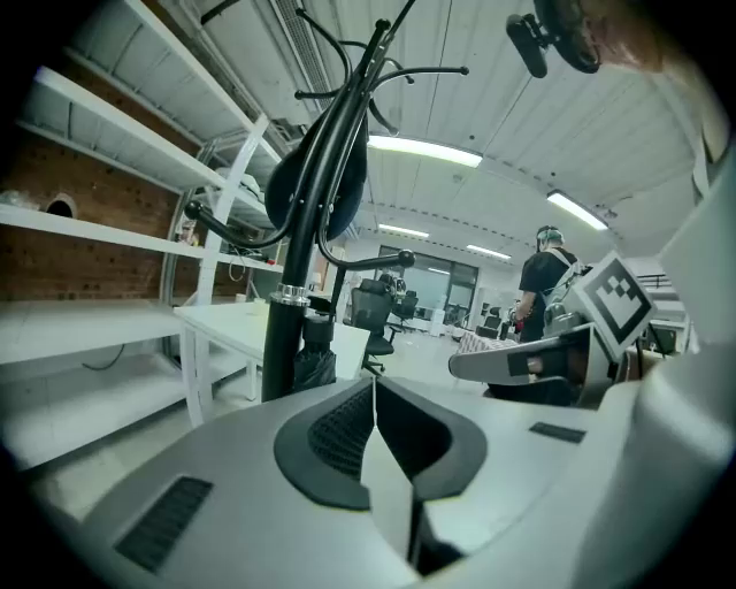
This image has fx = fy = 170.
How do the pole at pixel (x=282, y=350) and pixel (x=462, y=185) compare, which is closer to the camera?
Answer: The pole at pixel (x=282, y=350).
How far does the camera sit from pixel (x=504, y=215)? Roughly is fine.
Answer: 272 cm.
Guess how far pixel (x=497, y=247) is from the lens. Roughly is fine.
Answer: 404 cm.
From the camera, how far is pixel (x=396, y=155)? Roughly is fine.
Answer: 210 cm.
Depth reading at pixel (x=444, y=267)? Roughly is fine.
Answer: 505 cm.
